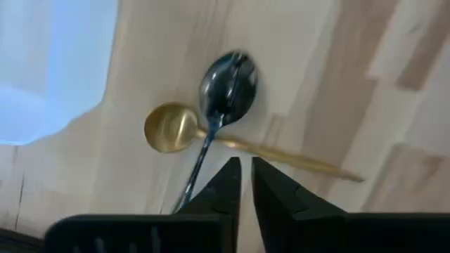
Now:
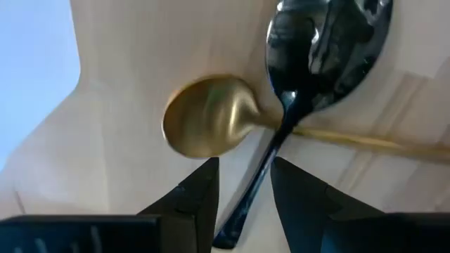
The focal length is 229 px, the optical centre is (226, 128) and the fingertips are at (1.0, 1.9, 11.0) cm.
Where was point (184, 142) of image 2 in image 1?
[156, 142]
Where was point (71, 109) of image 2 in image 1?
[89, 117]
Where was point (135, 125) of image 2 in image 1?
[126, 129]
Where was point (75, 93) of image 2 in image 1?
[96, 107]
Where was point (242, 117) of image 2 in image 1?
[189, 130]
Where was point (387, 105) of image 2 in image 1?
[267, 131]
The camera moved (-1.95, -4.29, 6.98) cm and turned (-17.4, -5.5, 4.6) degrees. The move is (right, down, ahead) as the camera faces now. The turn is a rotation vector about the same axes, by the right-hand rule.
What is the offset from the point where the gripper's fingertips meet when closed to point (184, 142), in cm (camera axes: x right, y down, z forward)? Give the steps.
Same point in image 1: (156, 142)
Lens distortion: small
Corrected for the turn = (156, 142) rotated by (17.4, 5.5, -4.6) degrees = (177, 77)
Shift in y = 77 − 142 = -65 px
Pixels from centre = 77 − 128 = -51 px
Depth = (focal length × move down − pixels from centre × move ahead) / shift = (229 × (-4.29) − (-51) × 6.98) / (-65) = (-982.41 − (-355.98)) / (-65) = -626.43 / (-65) = 9.6 cm
Right of the camera = (x − centre x) × depth / focal length = (184 − 226) × 9.6 / 229 = -1.8 cm
Down from the camera = (y − centre y) × depth / focal length = (142 − 128) × 9.6 / 229 = 0.6 cm
Offset = (right, down, depth) − fingertips = (-1.8, 0.6, 9.6) − (1.0, 1.9, 11.0) = (-2.8, -1.3, -1.4) cm
Would closing now pinch that exact spot? maybe
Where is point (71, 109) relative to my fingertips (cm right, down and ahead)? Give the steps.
Same point in image 1: (89, 117)
Lens distortion: small
Corrected for the turn = (89, 117) rotated by (17.4, 5.5, -4.6) degrees = (108, 57)
Shift in y = 57 − 109 = -52 px
Pixels from centre = 57 − 128 = -71 px
Depth = (focal length × move down − pixels from centre × move ahead) / shift = (229 × (-4.29) − (-71) × 6.98) / (-52) = (-982.41 − (-495.58)) / (-52) = -486.83 / (-52) = 9.4 cm
Right of the camera = (x − centre x) × depth / focal length = (71 − 226) × 9.4 / 229 = -6.4 cm
Down from the camera = (y − centre y) × depth / focal length = (109 − 128) × 9.4 / 229 = -0.8 cm
Offset = (right, down, depth) − fingertips = (-6.4, -0.8, 9.4) − (1.0, 1.9, 11.0) = (-7.4, -2.7, -1.6) cm
Would closing now pinch that exact spot? no
